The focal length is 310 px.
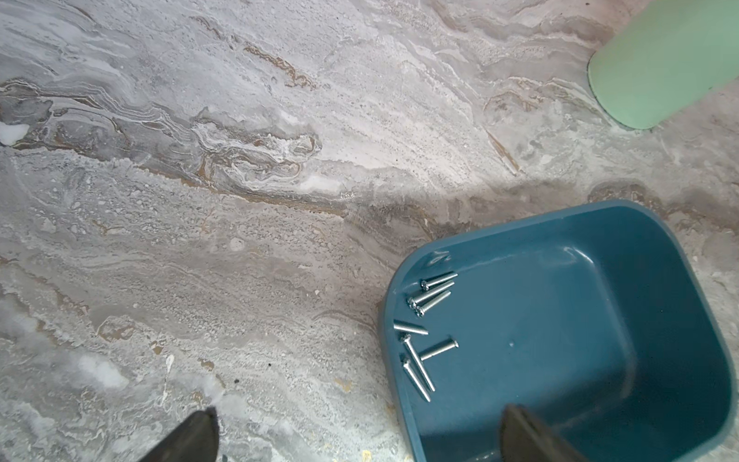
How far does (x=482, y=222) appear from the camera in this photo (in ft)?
0.935

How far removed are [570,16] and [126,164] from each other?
48.7 centimetres

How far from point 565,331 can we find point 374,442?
0.182 metres

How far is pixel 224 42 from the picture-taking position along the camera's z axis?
0.276m

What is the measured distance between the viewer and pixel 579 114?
0.347m

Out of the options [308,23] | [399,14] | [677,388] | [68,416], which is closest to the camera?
[68,416]

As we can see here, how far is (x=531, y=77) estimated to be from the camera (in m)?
0.346

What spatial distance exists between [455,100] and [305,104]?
0.479 ft

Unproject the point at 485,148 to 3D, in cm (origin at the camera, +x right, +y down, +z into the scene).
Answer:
(11.1, -7.4, 30.8)

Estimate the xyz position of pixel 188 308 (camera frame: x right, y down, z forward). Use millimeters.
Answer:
(-127, 51, 214)

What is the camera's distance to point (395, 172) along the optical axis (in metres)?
0.279

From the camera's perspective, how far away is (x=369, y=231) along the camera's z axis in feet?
0.850

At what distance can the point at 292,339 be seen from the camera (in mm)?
223

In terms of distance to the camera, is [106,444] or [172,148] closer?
[106,444]

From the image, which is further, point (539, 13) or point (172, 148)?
point (539, 13)

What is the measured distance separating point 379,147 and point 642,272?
235 millimetres

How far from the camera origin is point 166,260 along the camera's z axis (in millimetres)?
219

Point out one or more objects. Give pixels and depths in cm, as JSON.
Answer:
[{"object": "screws", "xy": [440, 350], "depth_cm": 24.3}]
